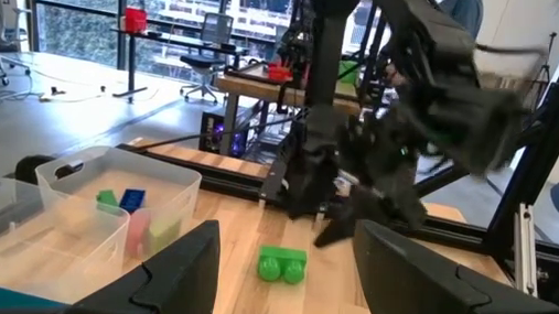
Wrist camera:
* **the point at (451, 109) vs the point at (23, 162) farther:** The point at (23, 162).
* **real distance the point at (281, 293) to the point at (259, 176):** 32 cm.
* **the point at (181, 290) camera depth:** 7 cm.
* **the point at (259, 176) depth estimate:** 73 cm.
* **nearest to cam (the point at (207, 238)|the point at (281, 293)):** The point at (207, 238).
* **the point at (193, 98) observed depth:** 471 cm.
